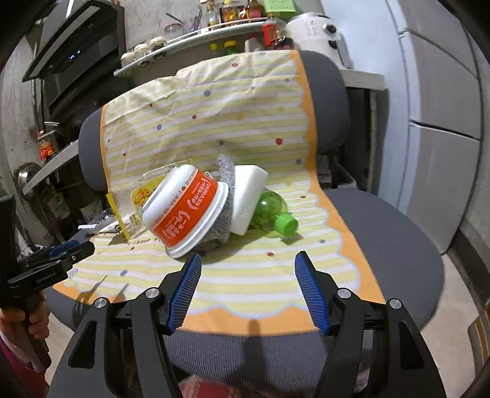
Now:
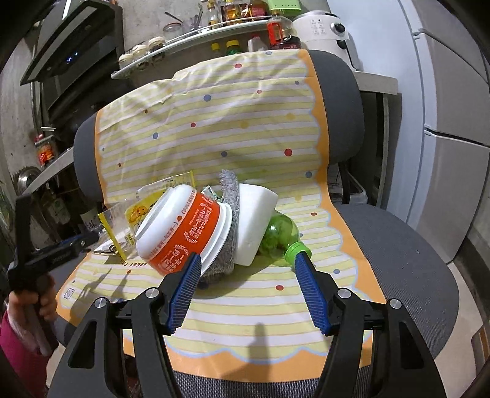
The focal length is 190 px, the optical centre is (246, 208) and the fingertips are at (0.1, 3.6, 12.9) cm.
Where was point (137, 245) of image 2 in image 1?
[144, 215]
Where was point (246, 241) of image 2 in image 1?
[240, 212]
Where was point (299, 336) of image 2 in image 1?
[288, 293]
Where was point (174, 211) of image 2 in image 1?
[178, 184]
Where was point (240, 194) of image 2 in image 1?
[235, 174]
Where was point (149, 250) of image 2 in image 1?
[156, 216]
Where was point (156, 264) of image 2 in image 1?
[161, 231]
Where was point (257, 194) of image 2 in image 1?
[250, 172]
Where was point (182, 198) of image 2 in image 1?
[186, 173]
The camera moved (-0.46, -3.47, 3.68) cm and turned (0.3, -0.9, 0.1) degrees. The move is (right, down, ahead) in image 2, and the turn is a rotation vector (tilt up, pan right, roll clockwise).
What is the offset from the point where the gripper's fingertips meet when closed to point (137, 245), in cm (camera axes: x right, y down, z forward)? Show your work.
Match in image 1: (144, 215)
Lens distortion: too large to triangulate
Depth by eye ≈ 20.3 cm
Right of the camera ≈ -13.5 cm
Down from the camera ≈ 4.5 cm
Offset = (right, down, depth) - fingertips = (-13.5, 4.5, 20.3) - (0.1, 3.6, 12.9) = (-13.6, 0.9, 7.4) cm
If I closed now, would that point be between the fingertips? no
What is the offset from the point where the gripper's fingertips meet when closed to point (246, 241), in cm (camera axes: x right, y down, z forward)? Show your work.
Match in image 1: (240, 212)
Lens distortion: small
Without the rotation = (240, 212) rotated by (-0.3, 0.9, -0.1) degrees = (243, 213)
Disparity in y = 213 - 241 = -28 px
Pixels from centre = 213 - 208 = 5 px
Depth = (focal length × move down - pixels from centre × move ahead) / disparity = (190 × (-3.47) - 5 × 3.68) / (-28) = (-659.3 - 18.4) / (-28) = -677.7 / (-28) = 24.2 cm
Right of the camera = (x - centre x) × depth / focal length = (246 - 246) × 24.2 / 190 = 0.0 cm
Down from the camera = (y - centre y) × depth / focal length = (241 - 208) × 24.2 / 190 = 4.2 cm
Offset = (right, down, depth) - fingertips = (0.0, 4.2, 24.2) - (0.1, 3.6, 12.9) = (-0.1, 0.6, 11.3) cm
If I closed now, would that point be between the fingertips? no
